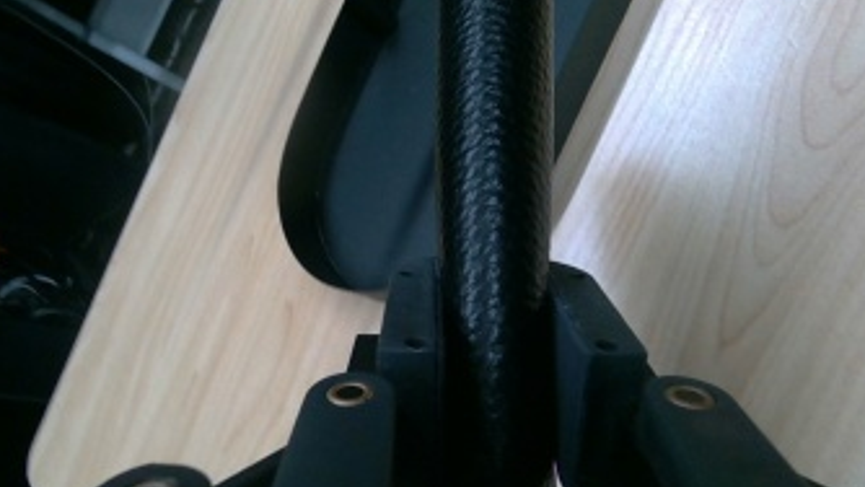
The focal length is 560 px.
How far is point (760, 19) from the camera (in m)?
0.215
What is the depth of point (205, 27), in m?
1.410
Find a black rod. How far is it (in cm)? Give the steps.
Pixel: (495, 146)
Edges: (441, 274), (545, 274)
Size in pixels = 545 - 441 = 104 px
Real size ~ 1.7 cm
Distance = focal length * real size / size in pixels = 560 * 1.7 / 104 = 9.2 cm
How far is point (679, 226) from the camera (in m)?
0.216
